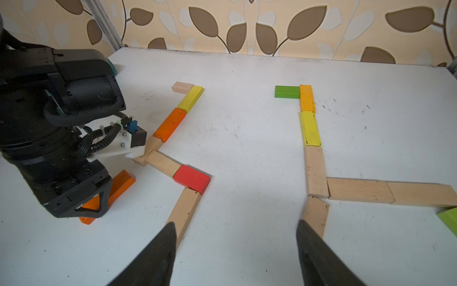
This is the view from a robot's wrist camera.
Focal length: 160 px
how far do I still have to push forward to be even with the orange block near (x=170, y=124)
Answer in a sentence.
The orange block near (x=170, y=124) lies ahead of the gripper tips, along the gripper axis, by 29.3 cm.

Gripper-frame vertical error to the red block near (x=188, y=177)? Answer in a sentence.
The gripper's vertical error to the red block near (x=188, y=177), expressed in its own frame, is 9.9 cm down.

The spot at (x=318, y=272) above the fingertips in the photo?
No.

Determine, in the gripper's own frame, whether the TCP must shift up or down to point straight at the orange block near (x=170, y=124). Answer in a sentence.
To aim directly at the orange block near (x=170, y=124), the end effector must shift, in its own frame, down.

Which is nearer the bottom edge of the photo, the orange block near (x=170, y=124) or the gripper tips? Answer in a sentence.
The gripper tips are nearer the bottom of the photo than the orange block near (x=170, y=124).

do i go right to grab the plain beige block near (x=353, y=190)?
yes

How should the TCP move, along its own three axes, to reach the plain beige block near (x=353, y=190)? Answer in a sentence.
The fingertips will meet the plain beige block near (x=353, y=190) after a gripper-frame move of 19.6 cm right, 9.5 cm down and 13.9 cm forward.

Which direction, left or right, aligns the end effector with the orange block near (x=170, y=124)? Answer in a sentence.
With the gripper as reference, the orange block near (x=170, y=124) sits to the left.

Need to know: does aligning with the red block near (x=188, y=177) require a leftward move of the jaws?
yes

